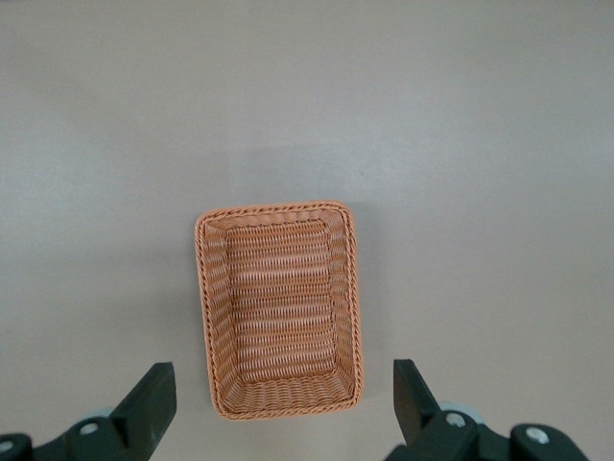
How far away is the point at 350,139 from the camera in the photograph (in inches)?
24.33

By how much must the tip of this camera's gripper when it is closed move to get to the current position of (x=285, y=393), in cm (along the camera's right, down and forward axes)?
(-3.0, 21.6, 46.9)

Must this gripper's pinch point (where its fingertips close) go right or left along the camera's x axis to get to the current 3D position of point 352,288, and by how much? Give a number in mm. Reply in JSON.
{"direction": "right", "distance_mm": 78}

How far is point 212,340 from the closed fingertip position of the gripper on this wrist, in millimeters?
458

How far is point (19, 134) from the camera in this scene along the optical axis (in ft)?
1.972

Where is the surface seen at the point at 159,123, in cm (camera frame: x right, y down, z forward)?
(-24.6, -17.8, 60.7)

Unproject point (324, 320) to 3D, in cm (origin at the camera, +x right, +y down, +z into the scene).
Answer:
(2.7, 15.3, 64.5)

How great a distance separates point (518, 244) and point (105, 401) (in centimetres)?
77.0

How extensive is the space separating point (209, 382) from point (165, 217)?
296 millimetres

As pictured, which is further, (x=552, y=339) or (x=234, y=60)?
(x=552, y=339)

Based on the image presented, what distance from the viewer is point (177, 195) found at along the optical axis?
61.8 centimetres

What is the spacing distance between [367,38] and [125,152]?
0.440 metres

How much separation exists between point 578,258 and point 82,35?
91.5 centimetres

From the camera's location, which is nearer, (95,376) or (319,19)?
(319,19)

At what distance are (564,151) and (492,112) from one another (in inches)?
5.62

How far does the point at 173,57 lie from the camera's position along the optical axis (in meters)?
0.598

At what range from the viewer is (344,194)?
2.053ft

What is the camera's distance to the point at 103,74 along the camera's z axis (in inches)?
23.51

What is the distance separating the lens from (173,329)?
637mm

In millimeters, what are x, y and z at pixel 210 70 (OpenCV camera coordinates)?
(-161, -263, 601)

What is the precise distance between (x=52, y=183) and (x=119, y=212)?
11.9 cm

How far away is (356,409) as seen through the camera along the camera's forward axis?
2.166 ft

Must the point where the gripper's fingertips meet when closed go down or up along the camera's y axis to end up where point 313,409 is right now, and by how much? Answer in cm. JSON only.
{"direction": "down", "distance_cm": 23.0}

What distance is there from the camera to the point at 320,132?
0.615 metres
